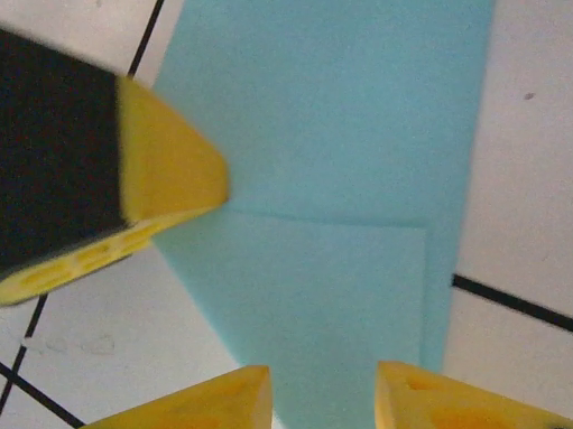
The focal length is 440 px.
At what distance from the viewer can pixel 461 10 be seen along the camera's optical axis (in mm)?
135

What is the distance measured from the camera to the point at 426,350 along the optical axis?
0.404 feet

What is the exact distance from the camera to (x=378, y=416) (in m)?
0.088

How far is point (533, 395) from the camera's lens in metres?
0.111

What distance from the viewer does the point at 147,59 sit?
0.180 m

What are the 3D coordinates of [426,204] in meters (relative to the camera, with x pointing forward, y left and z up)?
(0.129, -0.042, 0.003)

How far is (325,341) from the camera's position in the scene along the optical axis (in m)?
0.135

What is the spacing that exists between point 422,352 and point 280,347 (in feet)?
0.144

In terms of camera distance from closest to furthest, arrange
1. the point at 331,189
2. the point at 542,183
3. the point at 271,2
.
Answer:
the point at 542,183
the point at 331,189
the point at 271,2

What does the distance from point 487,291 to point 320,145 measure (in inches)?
2.68

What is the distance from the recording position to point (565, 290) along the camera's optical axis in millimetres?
112

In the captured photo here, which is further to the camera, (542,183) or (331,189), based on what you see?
(331,189)

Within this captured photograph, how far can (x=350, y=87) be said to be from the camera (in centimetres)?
14.5

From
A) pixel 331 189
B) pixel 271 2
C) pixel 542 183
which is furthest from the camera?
pixel 271 2

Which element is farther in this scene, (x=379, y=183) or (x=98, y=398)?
(x=98, y=398)

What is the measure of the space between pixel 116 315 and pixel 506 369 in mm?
133

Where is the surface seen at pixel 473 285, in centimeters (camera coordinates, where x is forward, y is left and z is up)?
(12.1, -5.3, -2.0)

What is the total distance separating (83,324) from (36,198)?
0.100m

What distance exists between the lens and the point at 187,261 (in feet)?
0.519

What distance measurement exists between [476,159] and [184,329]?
110mm

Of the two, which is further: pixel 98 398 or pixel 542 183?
pixel 98 398

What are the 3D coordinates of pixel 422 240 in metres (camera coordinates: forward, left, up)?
(0.128, -0.040, -0.008)

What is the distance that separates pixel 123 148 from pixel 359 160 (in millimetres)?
71
